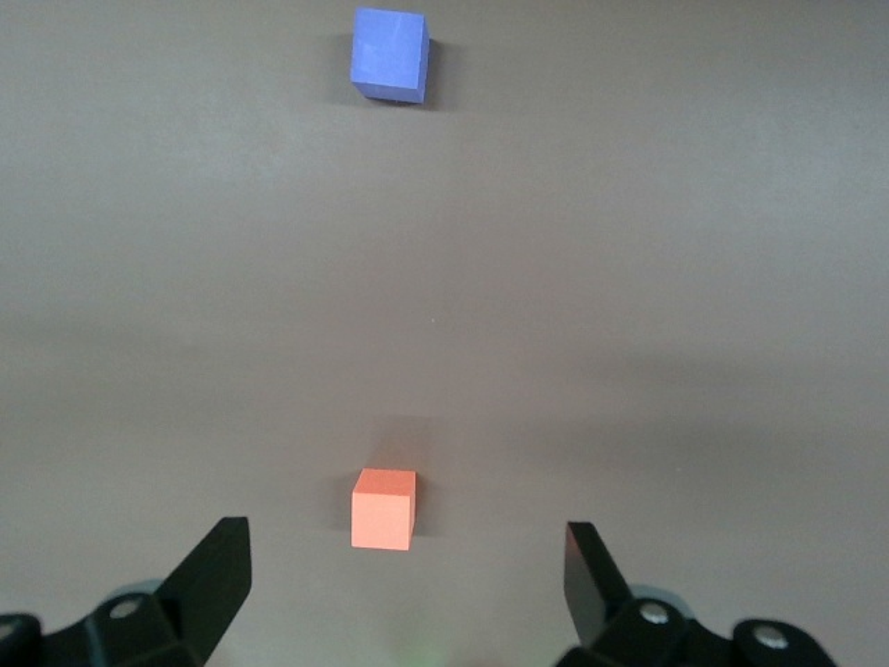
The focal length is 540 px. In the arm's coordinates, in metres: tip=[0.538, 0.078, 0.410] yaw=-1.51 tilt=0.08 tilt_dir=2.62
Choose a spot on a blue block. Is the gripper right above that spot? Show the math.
Blue block: at (391, 42)
Where the gripper would land: (452, 319)
Gap right in the image ≈ -0.048 m
Gap up in the image ≈ 0.252 m
Image right, in the arm's axes = (cos(yaw), sin(yaw)) = (cos(-1.51), sin(-1.51)) = (0.061, -0.998)
Image up, in the arm's axes = (-sin(yaw), cos(yaw)) = (0.998, 0.061)
Move = gap right × image right + gap up × image up = -0.048 × (0.061, -0.998) + 0.252 × (0.998, 0.061) = (0.249, 0.063) m
Target = tip + move = (0.538, 0.078) + (0.249, 0.063) = (0.787, 0.141) m
Length of the move = √(0.249² + 0.063²) = 0.257 m
Lined up (within 0.02 m)? 0.257 ≥ 0.02, so no
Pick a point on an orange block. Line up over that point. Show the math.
Orange block: at (384, 493)
Where the gripper would land: (452, 319)
Gap right in the image ≈ -0.072 m
Gap up in the image ≈ -0.177 m
Image right, in the arm's axes = (cos(yaw), sin(yaw)) = (cos(-1.51), sin(-1.51)) = (0.061, -0.998)
Image up, in the arm's axes = (-sin(yaw), cos(yaw)) = (0.998, 0.061)
Move = gap right × image right + gap up × image up = -0.072 × (0.061, -0.998) + (-0.177) × (0.998, 0.061) = (-0.181, 0.061) m
Target = tip + move = (0.538, 0.078) + (-0.181, 0.061) = (0.357, 0.139) m
Length of the move = √((-0.181)² + 0.061²) = 0.191 m
Already lined up (within 0.02 m)? 0.191 ≥ 0.02, so no
